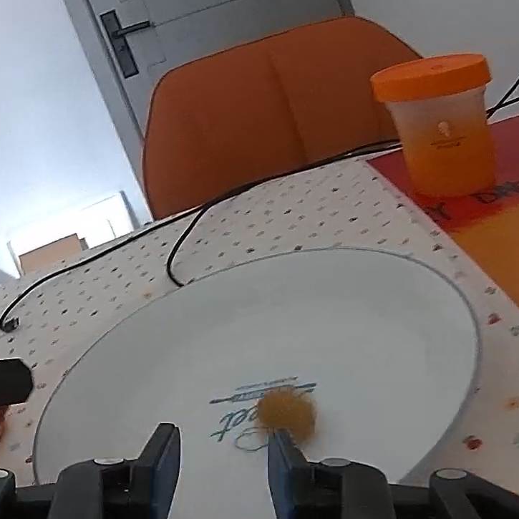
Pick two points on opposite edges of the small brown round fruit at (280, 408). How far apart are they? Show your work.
Real size ≈ 2.8 cm
Edge pixels: (258, 399), (315, 424)
Size in the image = √((315 - 258)² + (424 - 399)²) = 62 px
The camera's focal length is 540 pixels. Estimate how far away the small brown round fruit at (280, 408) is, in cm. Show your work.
Distance = focal length · real size / size in the image = 540 · 2.8 / 62 = 24.4 cm
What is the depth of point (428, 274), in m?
0.248
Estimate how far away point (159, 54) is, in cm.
160.0
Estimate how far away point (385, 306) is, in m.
0.266
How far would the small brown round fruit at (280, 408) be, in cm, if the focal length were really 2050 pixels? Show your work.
Distance = focal length · real size / size in the image = 2050 · 2.8 / 62 = 92.6 cm
